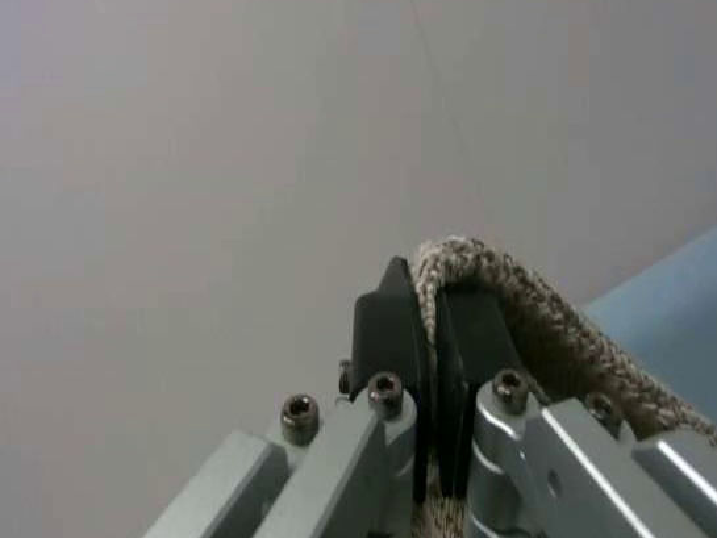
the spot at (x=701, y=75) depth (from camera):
0.615 m
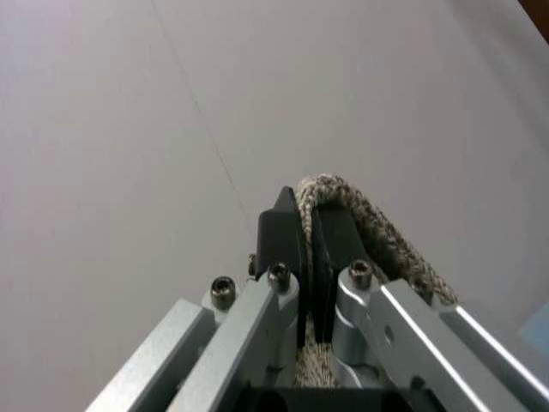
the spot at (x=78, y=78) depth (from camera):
0.637 m
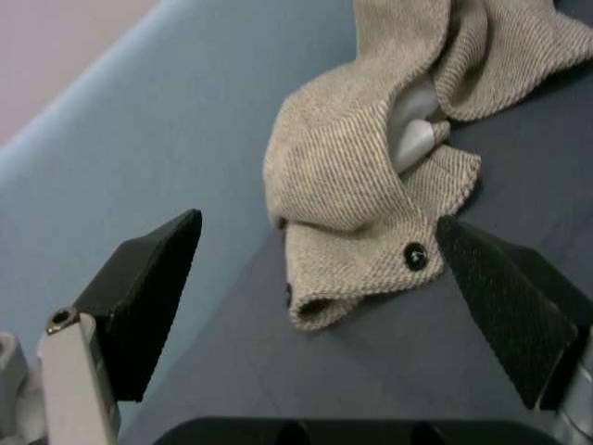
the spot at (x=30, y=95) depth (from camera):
0.542 m
